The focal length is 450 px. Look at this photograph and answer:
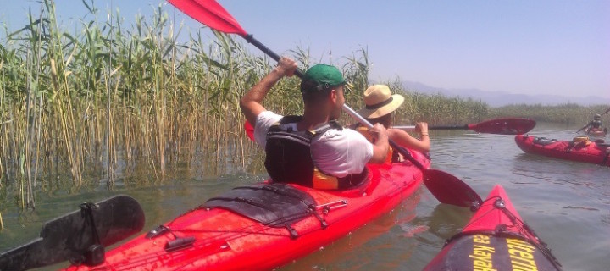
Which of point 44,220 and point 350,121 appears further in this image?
point 350,121

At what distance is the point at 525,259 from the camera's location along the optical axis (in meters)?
2.30

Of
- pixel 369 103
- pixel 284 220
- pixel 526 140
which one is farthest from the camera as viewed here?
pixel 526 140

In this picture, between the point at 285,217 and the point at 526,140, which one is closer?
the point at 285,217

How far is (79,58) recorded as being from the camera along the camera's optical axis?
5.36 metres

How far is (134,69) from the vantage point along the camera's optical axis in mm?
5852

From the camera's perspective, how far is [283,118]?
3.32 meters

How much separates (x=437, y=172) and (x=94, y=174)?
4530mm

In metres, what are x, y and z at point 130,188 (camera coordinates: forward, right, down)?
(5.46, -2.14, 0.65)

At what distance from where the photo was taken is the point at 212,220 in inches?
106

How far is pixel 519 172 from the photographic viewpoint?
25.4 feet

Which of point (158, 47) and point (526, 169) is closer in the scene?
point (158, 47)

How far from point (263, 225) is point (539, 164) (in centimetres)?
742

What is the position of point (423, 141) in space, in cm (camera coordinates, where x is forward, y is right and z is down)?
(470, 125, 6)

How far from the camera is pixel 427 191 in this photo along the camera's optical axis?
5840 millimetres

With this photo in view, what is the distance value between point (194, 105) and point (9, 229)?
3703 mm

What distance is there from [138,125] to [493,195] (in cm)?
512

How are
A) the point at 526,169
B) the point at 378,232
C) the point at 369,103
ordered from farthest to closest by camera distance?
the point at 526,169 > the point at 369,103 > the point at 378,232

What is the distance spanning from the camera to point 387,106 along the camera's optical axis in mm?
4836

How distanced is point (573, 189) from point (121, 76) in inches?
256

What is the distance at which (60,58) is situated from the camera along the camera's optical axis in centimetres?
473

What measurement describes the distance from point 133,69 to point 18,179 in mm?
1914

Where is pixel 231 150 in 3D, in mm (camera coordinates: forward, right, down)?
(8977, -1475, 298)
